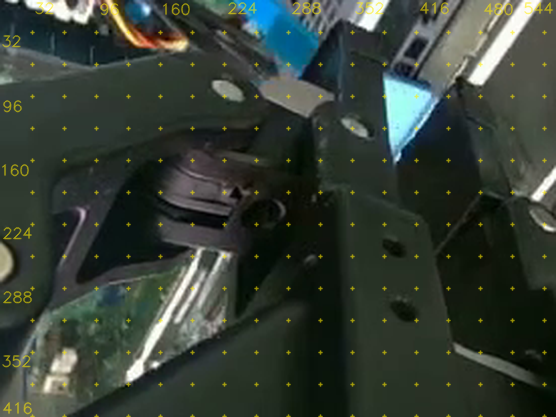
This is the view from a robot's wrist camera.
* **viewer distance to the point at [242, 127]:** 10.9cm
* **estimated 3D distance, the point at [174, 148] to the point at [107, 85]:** 1.1cm
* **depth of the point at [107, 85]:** 10.0cm
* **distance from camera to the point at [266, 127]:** 11.8cm
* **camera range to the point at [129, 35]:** 31.4cm
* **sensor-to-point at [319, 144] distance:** 11.1cm
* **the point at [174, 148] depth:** 10.2cm
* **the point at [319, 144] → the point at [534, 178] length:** 17.5cm
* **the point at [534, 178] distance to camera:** 26.6cm
